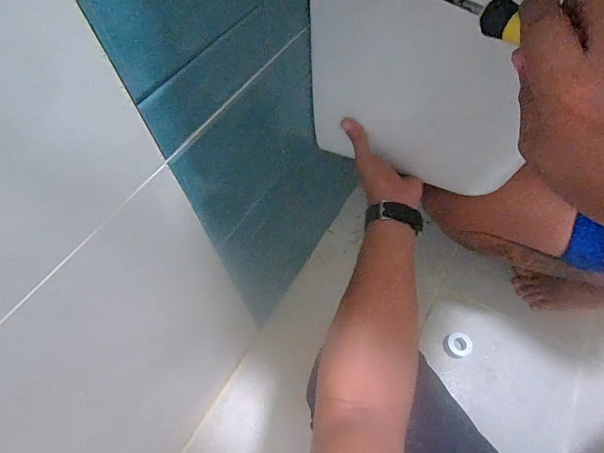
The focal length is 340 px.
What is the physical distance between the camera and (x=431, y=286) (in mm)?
780

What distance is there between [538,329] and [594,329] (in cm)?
9.9

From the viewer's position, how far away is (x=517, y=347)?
28.96 inches

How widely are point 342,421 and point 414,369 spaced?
0.109m

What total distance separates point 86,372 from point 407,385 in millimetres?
550

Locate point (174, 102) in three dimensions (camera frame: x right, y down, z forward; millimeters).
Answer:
(-98, -96, 265)

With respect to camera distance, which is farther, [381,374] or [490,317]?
[490,317]

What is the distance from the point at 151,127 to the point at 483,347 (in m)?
0.765

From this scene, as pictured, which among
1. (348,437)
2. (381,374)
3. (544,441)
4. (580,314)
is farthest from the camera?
(580,314)

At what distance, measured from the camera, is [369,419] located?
30.2cm

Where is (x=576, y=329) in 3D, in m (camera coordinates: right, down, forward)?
(0.583, 0.220, 0.730)

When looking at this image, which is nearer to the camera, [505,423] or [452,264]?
[505,423]

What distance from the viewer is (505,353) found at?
727mm

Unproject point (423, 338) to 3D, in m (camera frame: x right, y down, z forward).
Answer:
(0.262, 0.241, 0.742)

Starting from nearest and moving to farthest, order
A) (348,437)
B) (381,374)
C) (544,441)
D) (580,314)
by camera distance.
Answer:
(348,437) < (381,374) < (544,441) < (580,314)

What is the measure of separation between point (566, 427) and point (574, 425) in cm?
1.5

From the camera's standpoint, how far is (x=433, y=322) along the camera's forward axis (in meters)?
0.752

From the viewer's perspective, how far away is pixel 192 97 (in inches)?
11.01

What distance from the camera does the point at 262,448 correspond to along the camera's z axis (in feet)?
2.233

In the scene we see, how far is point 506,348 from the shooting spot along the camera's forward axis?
732mm

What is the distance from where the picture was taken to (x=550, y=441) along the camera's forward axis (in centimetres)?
64.7

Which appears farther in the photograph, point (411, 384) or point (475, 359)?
point (475, 359)

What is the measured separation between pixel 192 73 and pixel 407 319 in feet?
1.056
